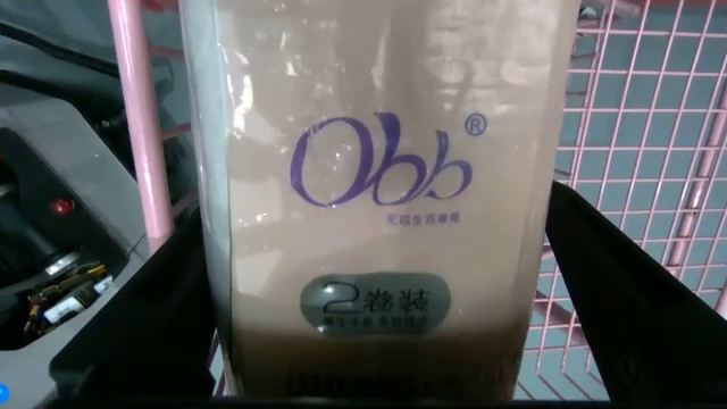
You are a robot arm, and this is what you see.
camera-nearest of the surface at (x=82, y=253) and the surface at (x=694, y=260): the surface at (x=694, y=260)
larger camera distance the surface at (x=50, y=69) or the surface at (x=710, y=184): the surface at (x=50, y=69)
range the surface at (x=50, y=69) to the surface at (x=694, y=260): 38.1 in
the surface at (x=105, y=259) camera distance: 24.6 in
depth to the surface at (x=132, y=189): 23.0 in
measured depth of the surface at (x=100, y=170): 22.5 in
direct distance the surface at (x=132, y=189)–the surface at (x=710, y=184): 28.0 in
